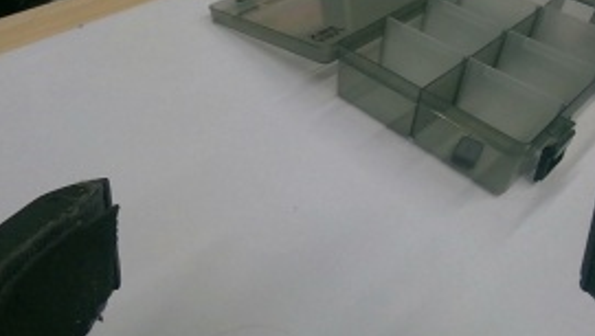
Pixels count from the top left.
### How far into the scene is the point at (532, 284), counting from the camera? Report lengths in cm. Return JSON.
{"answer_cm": 22.9}

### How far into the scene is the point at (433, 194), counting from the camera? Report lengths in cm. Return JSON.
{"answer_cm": 26.8}

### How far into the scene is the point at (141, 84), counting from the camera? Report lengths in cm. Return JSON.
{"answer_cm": 33.6}

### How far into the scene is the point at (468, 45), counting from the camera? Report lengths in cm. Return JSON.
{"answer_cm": 33.8}

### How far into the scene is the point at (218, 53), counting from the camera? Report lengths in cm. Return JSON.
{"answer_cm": 36.2}

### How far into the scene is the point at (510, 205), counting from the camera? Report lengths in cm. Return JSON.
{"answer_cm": 26.3}

